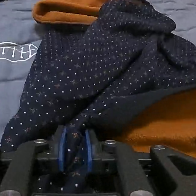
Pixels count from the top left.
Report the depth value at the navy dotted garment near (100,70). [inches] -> Its depth is about 9.5 in.
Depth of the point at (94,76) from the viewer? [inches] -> Roughly 9.2 in from the viewpoint.
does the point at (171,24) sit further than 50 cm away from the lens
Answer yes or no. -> No
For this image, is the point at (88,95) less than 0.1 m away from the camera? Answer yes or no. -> No
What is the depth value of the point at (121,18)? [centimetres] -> Maybe 32.9 cm.
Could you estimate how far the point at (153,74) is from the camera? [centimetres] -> It's roughly 25.3 cm from the lens.
